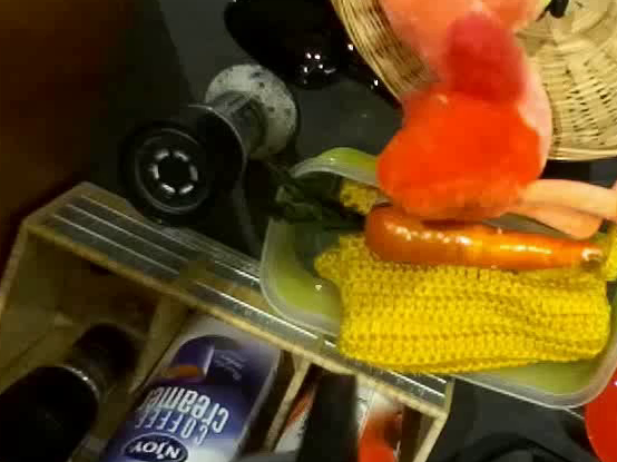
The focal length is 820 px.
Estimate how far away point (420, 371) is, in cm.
51.4
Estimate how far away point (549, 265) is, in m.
0.478
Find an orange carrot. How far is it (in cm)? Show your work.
Position in the image: (411, 241)
Edge pixels: (366, 228), (568, 267)
Size in the image = sqrt((568 - 366)**2 + (267 - 228)**2) = 206 px
Physical size ~ 12.1 cm
Depth = focal length * physical size / size in the image = 820 * 12.1 / 206 = 48.2 cm
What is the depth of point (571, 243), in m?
0.484
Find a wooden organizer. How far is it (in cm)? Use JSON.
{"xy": [114, 265], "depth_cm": 51.8}
